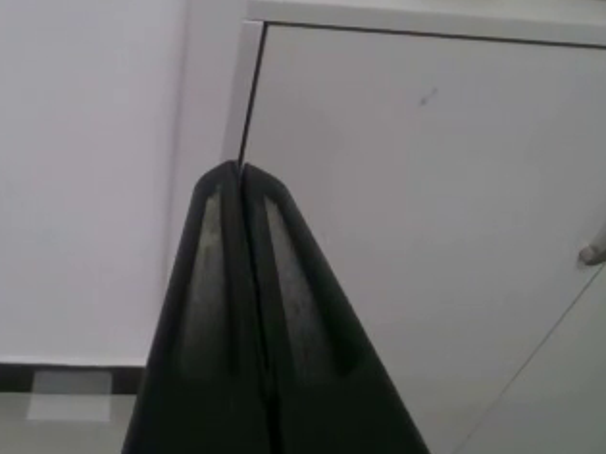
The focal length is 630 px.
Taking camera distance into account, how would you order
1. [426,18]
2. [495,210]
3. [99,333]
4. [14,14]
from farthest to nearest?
1. [99,333]
2. [14,14]
3. [495,210]
4. [426,18]

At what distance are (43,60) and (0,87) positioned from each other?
1.80 inches

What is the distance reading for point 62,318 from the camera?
692 mm

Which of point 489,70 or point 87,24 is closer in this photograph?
point 489,70

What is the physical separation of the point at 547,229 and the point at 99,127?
1.196 ft

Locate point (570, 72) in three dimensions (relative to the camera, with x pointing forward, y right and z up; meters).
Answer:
(0.259, 0.100, 0.059)

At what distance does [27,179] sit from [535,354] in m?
0.434

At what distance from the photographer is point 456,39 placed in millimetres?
239

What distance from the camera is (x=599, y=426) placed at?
20.44 inches

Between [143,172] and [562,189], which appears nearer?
[562,189]

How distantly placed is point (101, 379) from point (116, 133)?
37.6 centimetres

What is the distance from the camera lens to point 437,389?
0.437m

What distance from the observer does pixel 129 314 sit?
27.80 inches

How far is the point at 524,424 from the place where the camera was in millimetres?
497

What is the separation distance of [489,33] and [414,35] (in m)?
0.027

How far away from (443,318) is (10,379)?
1.944 ft

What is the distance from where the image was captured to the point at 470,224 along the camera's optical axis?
0.320 m

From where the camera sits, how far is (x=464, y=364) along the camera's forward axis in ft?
1.377

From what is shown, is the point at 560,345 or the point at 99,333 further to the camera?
the point at 99,333

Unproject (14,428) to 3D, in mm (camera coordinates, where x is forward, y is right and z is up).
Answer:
(730, -355, -250)

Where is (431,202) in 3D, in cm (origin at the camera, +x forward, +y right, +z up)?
(30.4, 5.7, 1.1)

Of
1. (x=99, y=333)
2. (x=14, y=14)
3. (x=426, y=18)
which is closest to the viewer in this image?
(x=426, y=18)

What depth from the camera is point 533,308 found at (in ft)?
1.266
